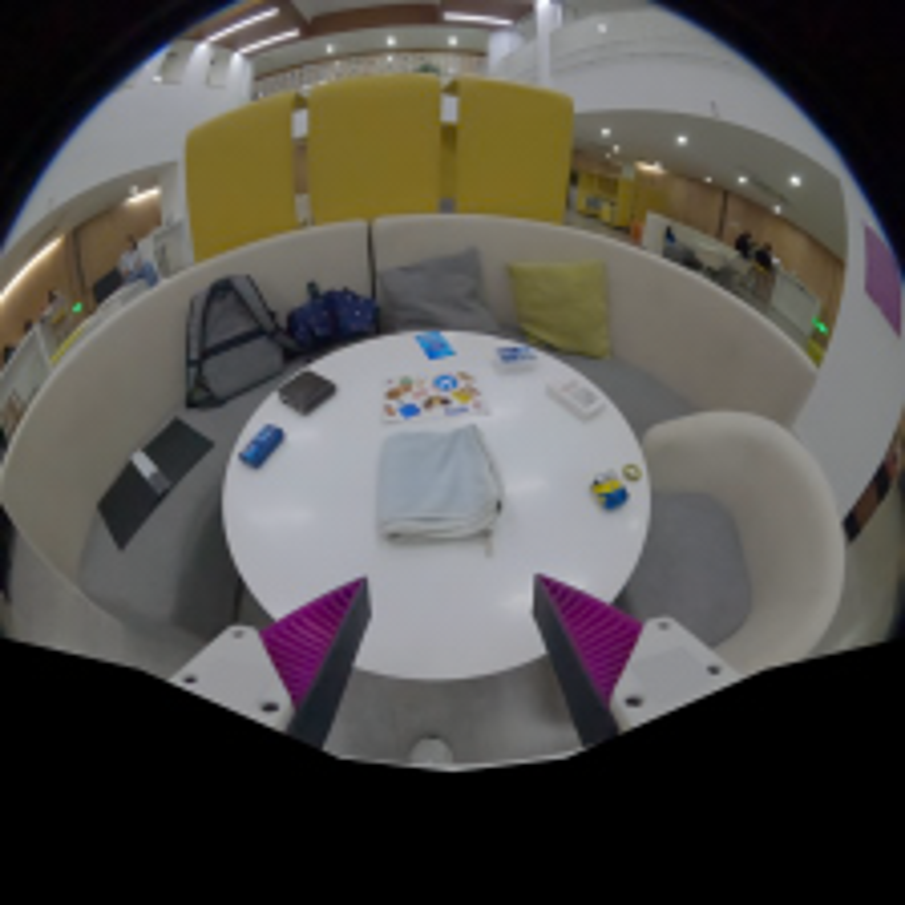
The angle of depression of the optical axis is 48°.
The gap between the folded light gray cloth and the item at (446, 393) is 6.9 cm.
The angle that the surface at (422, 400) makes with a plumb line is 89°.
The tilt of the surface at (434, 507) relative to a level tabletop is 2°.
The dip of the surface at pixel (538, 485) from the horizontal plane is 0°.
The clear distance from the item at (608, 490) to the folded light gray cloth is 16.9 cm.
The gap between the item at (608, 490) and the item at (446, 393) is 26.6 cm.
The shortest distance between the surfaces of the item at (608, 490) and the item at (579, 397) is 16.1 cm.
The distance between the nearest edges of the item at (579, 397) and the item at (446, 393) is 14.5 cm.
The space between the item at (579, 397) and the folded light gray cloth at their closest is 23.1 cm.
